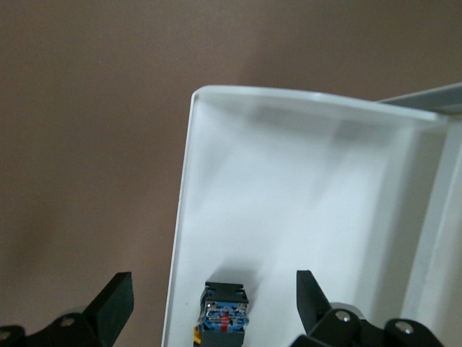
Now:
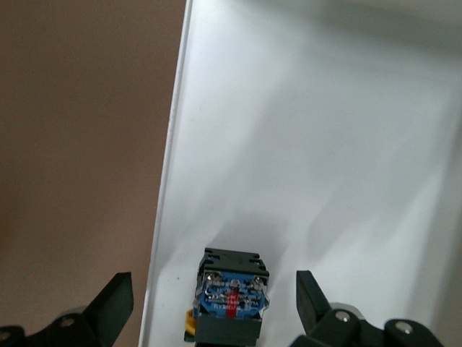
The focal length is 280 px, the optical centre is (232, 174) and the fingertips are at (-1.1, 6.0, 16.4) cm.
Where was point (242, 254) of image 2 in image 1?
[231, 285]
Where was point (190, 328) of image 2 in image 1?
[197, 339]
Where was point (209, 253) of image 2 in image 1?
[208, 286]
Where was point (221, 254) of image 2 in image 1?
[216, 287]
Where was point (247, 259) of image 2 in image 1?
[235, 290]
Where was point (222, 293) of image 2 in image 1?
[218, 316]
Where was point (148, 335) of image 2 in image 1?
[167, 344]
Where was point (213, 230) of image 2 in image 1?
[210, 270]
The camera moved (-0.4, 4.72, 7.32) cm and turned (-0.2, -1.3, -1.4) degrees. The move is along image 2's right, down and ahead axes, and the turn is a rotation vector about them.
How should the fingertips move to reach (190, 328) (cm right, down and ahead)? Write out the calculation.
In image 1: (197, 339)
Lens distortion: small, but the parallax is too slight for a reliable depth
Depth by eye ~ 14.6 cm
Right of the camera = (x - centre x) * depth / focal length = (190 - 232) * 14.6 / 280 = -2.2 cm
Down from the camera = (y - centre y) * depth / focal length = (328 - 174) * 14.6 / 280 = 8.0 cm
From the fingertips = (right, down, depth) - fingertips = (-2.2, 8.0, 14.6) - (-1.1, 6.0, 16.4) = (-1.1, 2.0, -1.8) cm
Would the fingertips close on that exact spot? no
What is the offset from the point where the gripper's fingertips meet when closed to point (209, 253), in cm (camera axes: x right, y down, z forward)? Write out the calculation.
In image 1: (208, 286)
Lens distortion: small
With the camera's turn undone = (208, 286) rotated by (0.2, 1.3, 1.4) degrees = (212, 284)
Disparity in y = 284 - 253 = 31 px
Pixels from centre = 284 - 174 = 110 px
Depth = (focal length * move down - pixels from centre * move ahead) / disparity = (280 * 4.72 - 110 * 7.32) / 31 = (1321.6 - 805.2) / 31 = 516.4 / 31 = 16.7 cm
Right of the camera = (x - centre x) * depth / focal length = (209 - 232) * 16.7 / 280 = -1.4 cm
Down from the camera = (y - centre y) * depth / focal length = (253 - 174) * 16.7 / 280 = 4.7 cm
From the fingertips = (right, down, depth) - fingertips = (-1.4, 4.7, 16.7) - (-1.1, 6.0, 16.4) = (-0.3, -1.3, 0.3) cm
Would the fingertips close on that exact spot? maybe
